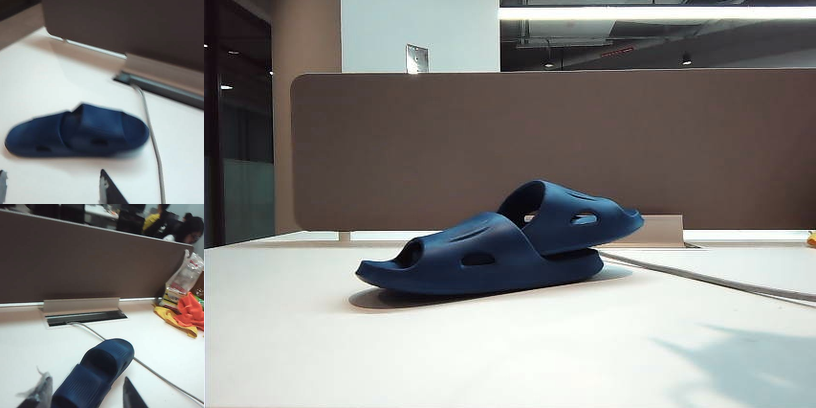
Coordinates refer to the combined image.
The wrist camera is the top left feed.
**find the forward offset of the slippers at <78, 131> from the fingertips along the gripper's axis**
Close to 0.273 meters.

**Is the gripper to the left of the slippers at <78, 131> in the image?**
Yes.

